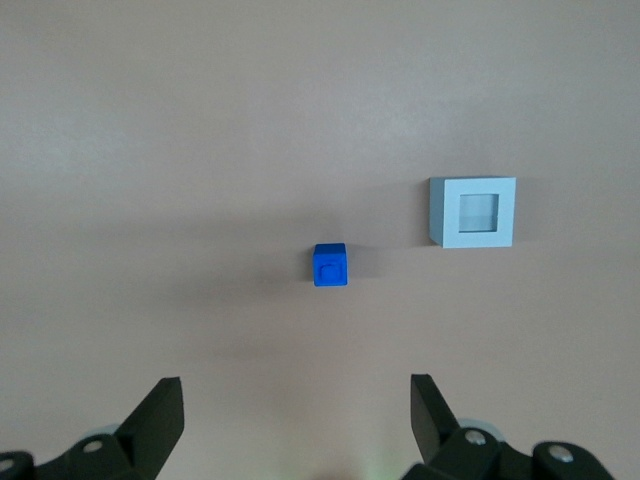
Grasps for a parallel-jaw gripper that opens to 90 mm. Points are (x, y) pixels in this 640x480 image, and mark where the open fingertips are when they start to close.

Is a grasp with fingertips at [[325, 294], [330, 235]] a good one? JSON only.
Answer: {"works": true}

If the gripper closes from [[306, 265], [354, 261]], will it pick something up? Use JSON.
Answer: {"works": true}

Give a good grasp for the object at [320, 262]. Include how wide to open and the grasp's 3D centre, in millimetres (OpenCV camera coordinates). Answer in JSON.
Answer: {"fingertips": [[307, 266], [354, 263]], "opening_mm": 68, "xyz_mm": [9, 35, 556]}

